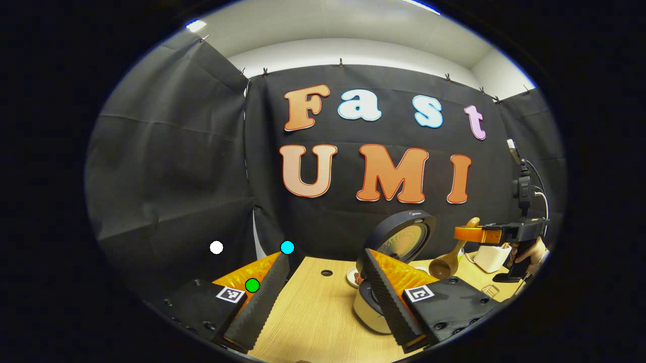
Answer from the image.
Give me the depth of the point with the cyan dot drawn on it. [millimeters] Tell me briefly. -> Approximately 1039 mm.
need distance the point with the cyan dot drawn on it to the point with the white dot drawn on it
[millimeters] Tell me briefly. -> ~520 mm
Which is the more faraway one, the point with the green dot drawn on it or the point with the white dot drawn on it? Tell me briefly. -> The point with the white dot drawn on it is farther.
